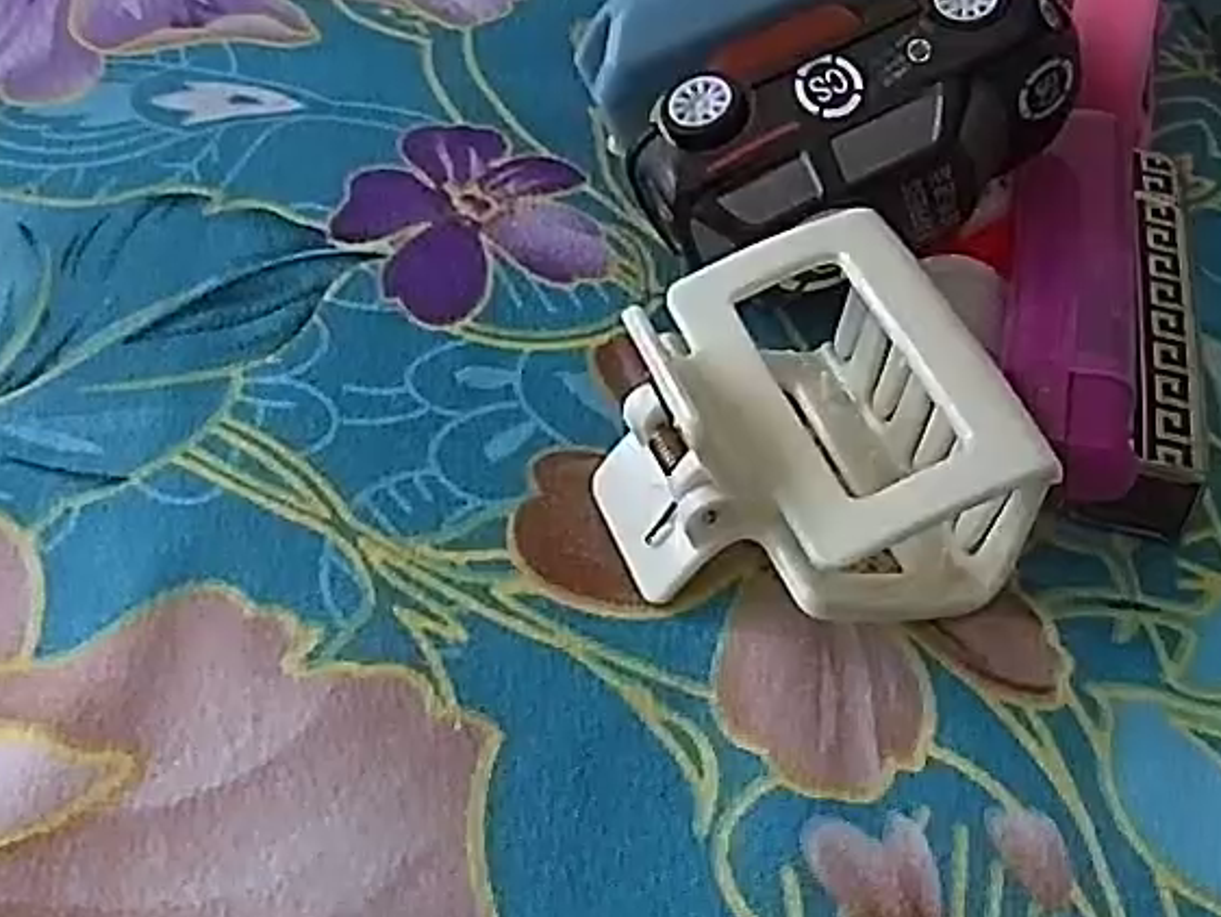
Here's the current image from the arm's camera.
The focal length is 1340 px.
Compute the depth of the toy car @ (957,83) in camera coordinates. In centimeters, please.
The camera is 17.6 cm from the toy car @ (957,83).
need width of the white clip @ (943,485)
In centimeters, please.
Just about 5.5 cm.
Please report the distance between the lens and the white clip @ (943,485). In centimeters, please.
Approximately 15.1 cm.
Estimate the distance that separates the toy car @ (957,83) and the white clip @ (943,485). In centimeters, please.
approx 6.6 cm
